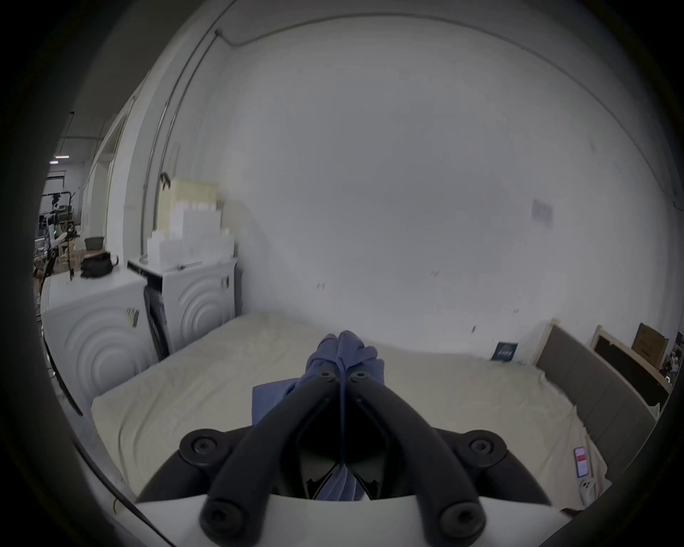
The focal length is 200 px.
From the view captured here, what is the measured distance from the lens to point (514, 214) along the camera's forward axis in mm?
849

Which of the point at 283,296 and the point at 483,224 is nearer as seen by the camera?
the point at 483,224

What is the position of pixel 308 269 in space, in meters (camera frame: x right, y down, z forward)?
(-0.212, -0.029, 1.236)

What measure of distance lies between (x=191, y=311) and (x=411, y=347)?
1.29 m

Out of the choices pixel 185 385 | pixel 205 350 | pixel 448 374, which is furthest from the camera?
pixel 448 374

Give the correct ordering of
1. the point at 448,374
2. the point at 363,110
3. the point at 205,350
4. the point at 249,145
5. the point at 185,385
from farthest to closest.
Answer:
the point at 249,145, the point at 363,110, the point at 448,374, the point at 205,350, the point at 185,385

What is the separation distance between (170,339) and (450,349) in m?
1.58

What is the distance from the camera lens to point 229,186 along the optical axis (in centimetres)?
131.0

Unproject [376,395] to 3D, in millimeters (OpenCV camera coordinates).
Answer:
(14, 51, 74)

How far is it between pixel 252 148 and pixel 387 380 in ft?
5.57

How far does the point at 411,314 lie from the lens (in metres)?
1.11

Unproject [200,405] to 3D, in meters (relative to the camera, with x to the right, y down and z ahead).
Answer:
(-0.486, 0.452, 0.481)

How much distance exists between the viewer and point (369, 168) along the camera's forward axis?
1038 millimetres

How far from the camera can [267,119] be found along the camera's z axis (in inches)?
45.02

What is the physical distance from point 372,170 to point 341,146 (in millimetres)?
252

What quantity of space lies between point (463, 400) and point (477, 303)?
56.3cm

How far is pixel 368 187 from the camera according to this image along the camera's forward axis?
106.0 centimetres

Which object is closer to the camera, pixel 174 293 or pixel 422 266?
pixel 174 293

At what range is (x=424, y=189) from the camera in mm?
980

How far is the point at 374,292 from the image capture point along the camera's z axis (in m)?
1.15

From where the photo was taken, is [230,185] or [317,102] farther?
[230,185]

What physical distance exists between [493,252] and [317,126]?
1.31 metres

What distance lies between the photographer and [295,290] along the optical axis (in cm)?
128.2
